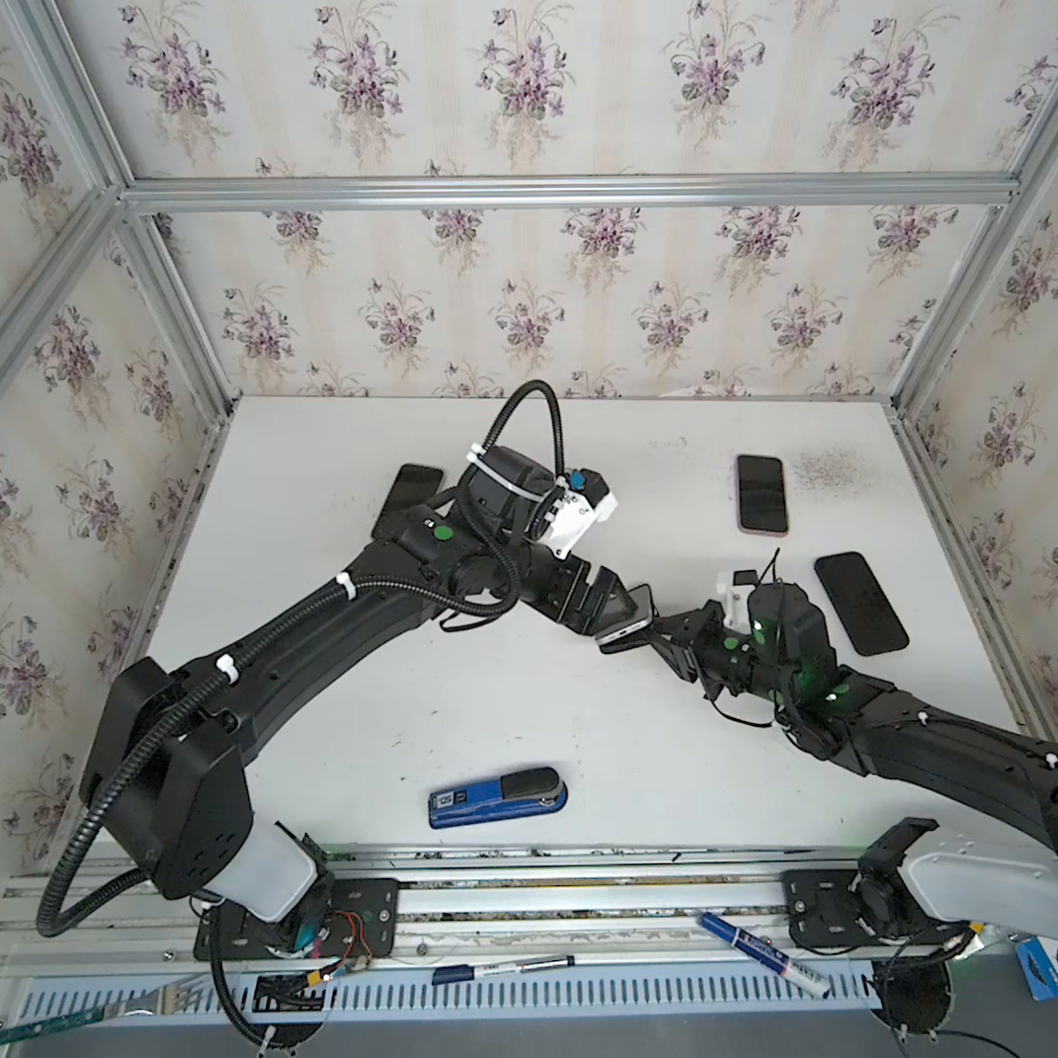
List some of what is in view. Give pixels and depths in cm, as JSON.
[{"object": "dark phone at right", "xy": [758, 478], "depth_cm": 113.7}, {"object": "blue black stapler", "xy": [522, 791], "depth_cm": 78.1}]
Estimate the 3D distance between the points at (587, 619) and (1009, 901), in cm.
38.4
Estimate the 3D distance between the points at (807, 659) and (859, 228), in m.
0.711
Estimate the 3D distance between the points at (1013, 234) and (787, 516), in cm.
50.5
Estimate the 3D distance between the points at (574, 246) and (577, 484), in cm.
52.6
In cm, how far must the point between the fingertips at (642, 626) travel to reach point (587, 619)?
19.2
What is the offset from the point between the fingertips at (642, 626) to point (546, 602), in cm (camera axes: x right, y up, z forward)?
-11.3, 5.7, -15.4
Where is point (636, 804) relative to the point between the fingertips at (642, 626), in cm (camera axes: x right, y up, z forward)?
-0.9, -20.1, -1.8
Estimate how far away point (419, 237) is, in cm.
108.4
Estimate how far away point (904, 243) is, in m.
1.083
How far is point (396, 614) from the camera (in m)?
0.532
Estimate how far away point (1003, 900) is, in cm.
54.7
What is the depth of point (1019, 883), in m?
0.528
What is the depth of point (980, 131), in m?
0.954
